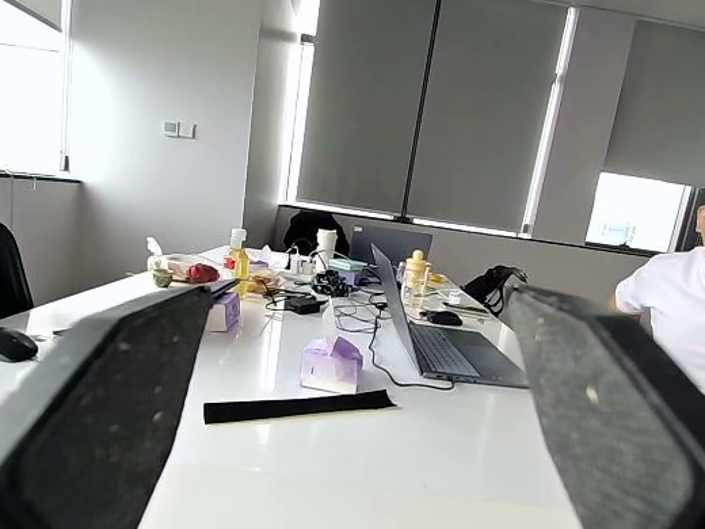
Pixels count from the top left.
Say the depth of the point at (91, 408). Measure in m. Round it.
0.06 m
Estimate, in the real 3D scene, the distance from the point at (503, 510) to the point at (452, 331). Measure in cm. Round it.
65 cm
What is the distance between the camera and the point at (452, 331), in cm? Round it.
108 cm
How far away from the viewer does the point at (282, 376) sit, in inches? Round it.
28 in
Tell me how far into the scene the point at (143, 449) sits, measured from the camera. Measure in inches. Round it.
3 in
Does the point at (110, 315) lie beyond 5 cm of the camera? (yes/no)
yes
